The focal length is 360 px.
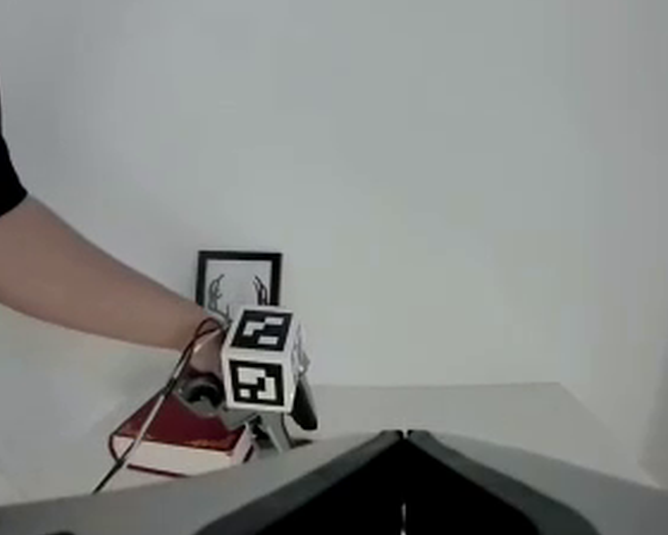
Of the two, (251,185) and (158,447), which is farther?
(251,185)

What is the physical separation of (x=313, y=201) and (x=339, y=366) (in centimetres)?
29.2

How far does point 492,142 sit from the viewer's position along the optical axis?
1.777 ft

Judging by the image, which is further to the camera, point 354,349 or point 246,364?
point 354,349

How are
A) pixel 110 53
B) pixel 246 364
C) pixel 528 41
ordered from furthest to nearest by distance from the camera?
pixel 110 53 > pixel 528 41 > pixel 246 364

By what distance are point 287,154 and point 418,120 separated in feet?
0.739

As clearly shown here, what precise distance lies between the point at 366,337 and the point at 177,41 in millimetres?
637

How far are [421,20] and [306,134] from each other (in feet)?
0.916

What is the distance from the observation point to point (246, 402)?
319mm

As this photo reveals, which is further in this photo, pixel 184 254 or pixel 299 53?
pixel 184 254

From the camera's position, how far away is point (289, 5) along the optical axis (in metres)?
0.555

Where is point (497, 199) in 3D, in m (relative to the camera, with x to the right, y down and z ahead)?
(0.272, -0.116, 0.556)

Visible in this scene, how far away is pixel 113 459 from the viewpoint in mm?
424

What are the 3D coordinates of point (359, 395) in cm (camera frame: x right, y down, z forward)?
(3.9, 22.3, 61.4)

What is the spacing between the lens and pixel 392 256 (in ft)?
1.961

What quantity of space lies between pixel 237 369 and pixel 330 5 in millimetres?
588

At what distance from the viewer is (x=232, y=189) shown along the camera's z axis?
61.8cm

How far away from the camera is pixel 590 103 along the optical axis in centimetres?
50.1

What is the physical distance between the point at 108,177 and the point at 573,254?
2.868ft

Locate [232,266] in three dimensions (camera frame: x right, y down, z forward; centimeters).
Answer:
(-17.4, -0.2, 62.4)

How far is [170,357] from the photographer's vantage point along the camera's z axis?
661 mm

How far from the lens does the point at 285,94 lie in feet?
1.906

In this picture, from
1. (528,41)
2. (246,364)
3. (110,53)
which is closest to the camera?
(246,364)
